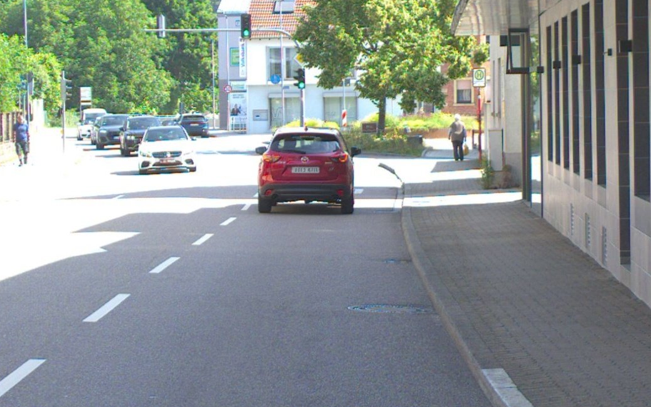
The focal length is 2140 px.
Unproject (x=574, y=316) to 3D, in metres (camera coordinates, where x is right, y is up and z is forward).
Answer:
(1.98, -0.89, 17.03)

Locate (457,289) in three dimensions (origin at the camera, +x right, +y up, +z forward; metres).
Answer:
(1.28, -0.83, 20.79)

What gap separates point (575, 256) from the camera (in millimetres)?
24322

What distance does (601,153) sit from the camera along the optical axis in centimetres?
2519

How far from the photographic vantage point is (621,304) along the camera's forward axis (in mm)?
18080

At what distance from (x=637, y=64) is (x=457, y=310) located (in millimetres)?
3510

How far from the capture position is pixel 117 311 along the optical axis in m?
18.8

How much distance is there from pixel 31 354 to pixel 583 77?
14518mm

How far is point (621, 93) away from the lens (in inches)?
844

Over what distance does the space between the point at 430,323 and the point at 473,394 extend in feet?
16.0

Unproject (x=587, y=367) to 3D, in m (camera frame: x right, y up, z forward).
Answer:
(1.67, -1.04, 13.65)

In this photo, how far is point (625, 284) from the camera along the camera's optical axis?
66.3 feet

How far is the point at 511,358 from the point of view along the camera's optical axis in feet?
47.4

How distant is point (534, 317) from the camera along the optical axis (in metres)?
17.4

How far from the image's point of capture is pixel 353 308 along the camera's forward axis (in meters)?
19.6
